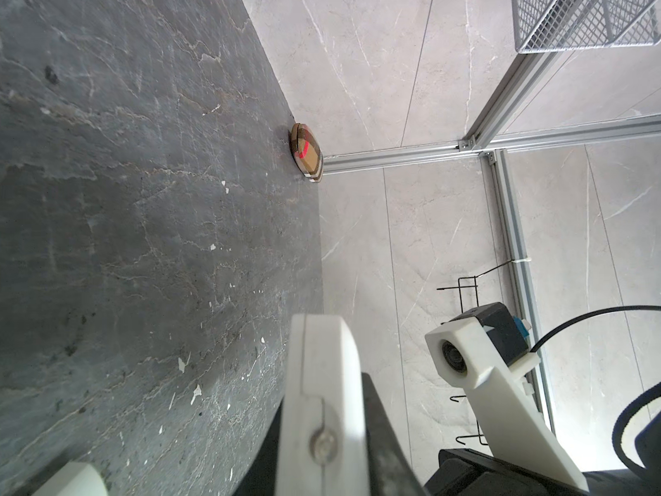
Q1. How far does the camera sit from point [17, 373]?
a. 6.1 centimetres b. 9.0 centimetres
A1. b. 9.0 centimetres

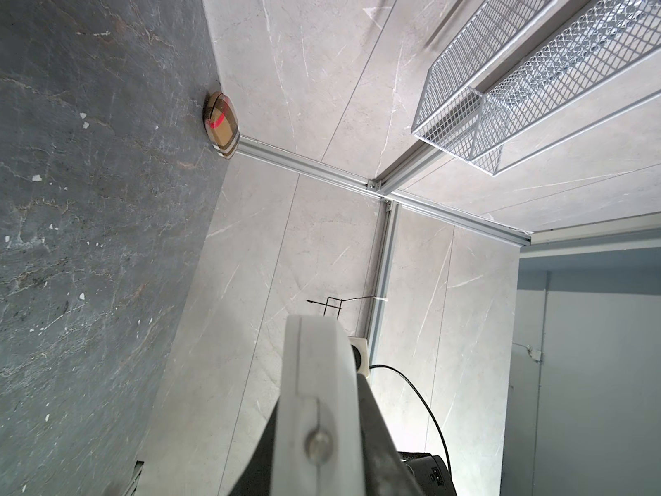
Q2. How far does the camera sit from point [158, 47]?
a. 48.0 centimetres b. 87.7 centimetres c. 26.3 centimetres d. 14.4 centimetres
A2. c. 26.3 centimetres

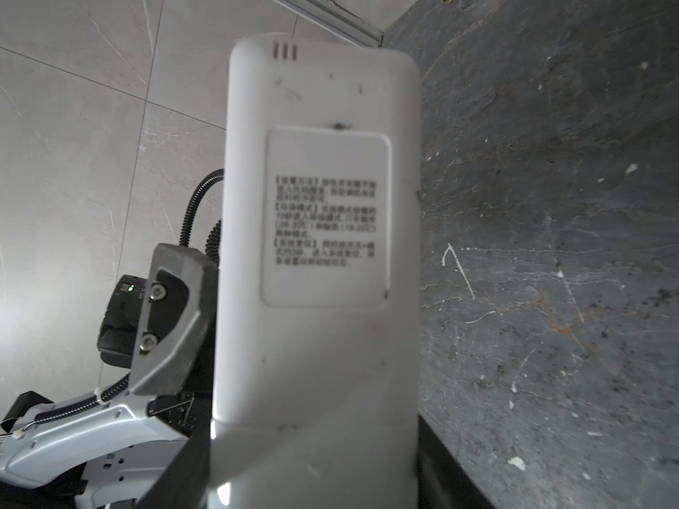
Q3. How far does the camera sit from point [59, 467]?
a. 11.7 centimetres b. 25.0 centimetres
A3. b. 25.0 centimetres

